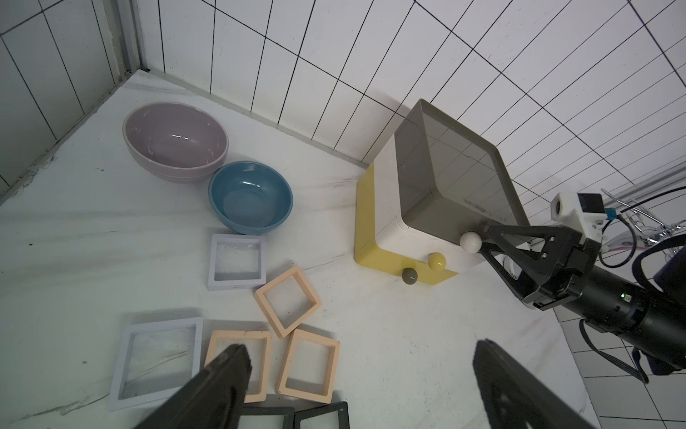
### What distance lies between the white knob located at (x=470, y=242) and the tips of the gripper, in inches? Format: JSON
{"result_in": 11.1}

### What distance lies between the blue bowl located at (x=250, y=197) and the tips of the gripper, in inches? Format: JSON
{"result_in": 13.9}

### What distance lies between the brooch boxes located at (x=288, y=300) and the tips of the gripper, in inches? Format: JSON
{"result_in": 11.2}

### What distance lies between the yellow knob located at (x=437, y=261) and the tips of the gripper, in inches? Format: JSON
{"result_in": 12.5}

